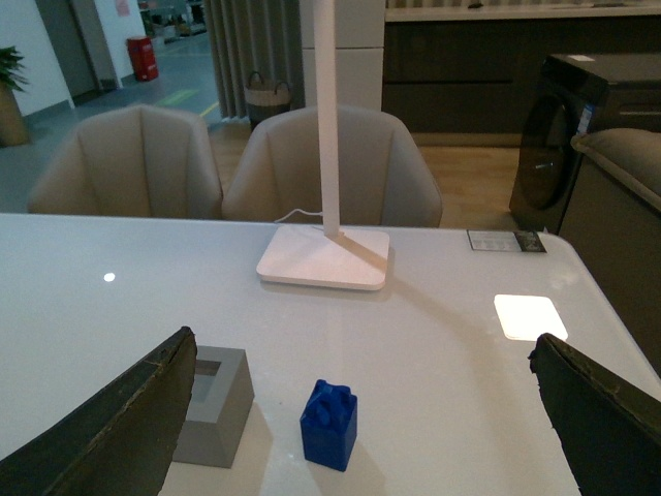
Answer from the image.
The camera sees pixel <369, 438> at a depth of 0.426m.
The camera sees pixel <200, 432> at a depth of 0.368m.
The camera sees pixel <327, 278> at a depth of 0.654m.
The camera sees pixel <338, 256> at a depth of 0.704m.
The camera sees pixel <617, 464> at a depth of 0.075m.
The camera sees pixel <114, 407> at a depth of 0.071m.
